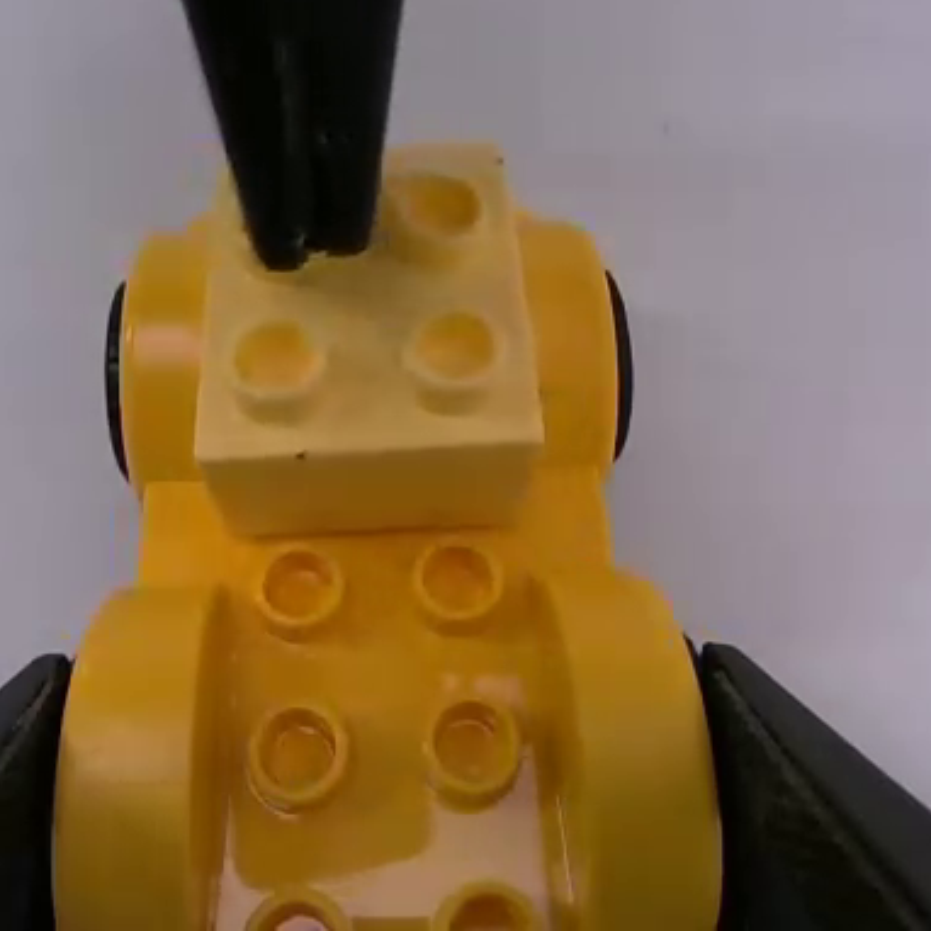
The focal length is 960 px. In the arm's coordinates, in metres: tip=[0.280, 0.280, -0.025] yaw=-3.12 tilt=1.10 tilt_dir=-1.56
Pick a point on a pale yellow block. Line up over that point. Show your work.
Pale yellow block: pixel (373, 312)
Where the gripper would land: (391, 708)
Offset right in the image ~ -0.002 m
Offset up in the image ~ 0.027 m
Image right, in the arm's axes = (cos(yaw), sin(yaw)) = (cos(-3.12), sin(-3.12)) = (-1.000, -0.022)
Image up, in the arm's axes = (-sin(yaw), cos(yaw)) = (0.022, -1.000)
Move = offset right * image right + offset up * image up = -0.002 * (-1.000, -0.022) + 0.027 * (0.022, -1.000) = (0.003, -0.027) m
New position = tip + move = (0.280, 0.280) + (0.003, -0.027) = (0.283, 0.253) m
Distance to move = sqrt(0.003**2 + (-0.027)**2) = 0.027 m
Lined up already (within 0.02 m)? 0.027 >= 0.02, so no
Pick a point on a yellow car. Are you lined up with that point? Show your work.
Yellow car: pixel (382, 535)
Where the gripper would land: (391, 708)
Offset right in the image ~ -0.002 m
Offset up in the image ~ 0.013 m
Image right, in the arm's axes = (cos(yaw), sin(yaw)) = (cos(-3.12), sin(-3.12)) = (-1.000, -0.022)
Image up, in the arm's axes = (-sin(yaw), cos(yaw)) = (0.022, -1.000)
Move = offset right * image right + offset up * image up = -0.002 * (-1.000, -0.022) + 0.013 * (0.022, -1.000) = (0.002, -0.013) m
New position = tip + move = (0.280, 0.280) + (0.002, -0.013) = (0.282, 0.267) m
Distance to move = sqrt(0.002**2 + (-0.013)**2) = 0.013 m
Lined up (within 0.02 m)? 0.013 < 0.02, so yes
